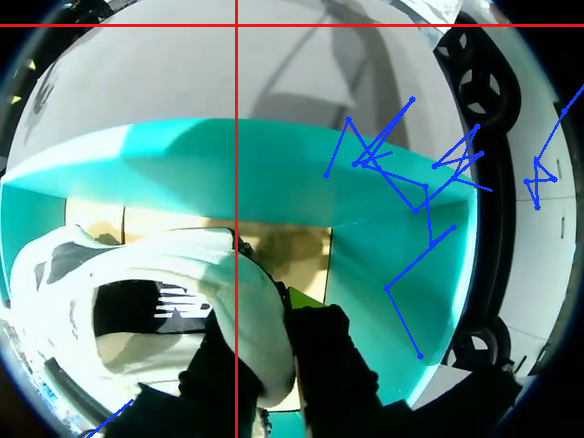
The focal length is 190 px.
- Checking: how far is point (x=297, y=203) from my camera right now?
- ~3.3 inches
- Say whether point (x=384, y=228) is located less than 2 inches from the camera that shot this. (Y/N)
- N
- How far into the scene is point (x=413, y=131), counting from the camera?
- ~7.9 inches
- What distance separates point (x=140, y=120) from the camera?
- ~6.2 inches
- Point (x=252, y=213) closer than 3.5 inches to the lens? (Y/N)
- N
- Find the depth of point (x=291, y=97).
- ~7.1 inches
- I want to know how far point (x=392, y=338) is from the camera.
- ~2.8 inches
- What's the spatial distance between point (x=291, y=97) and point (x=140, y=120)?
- ~7.0 inches
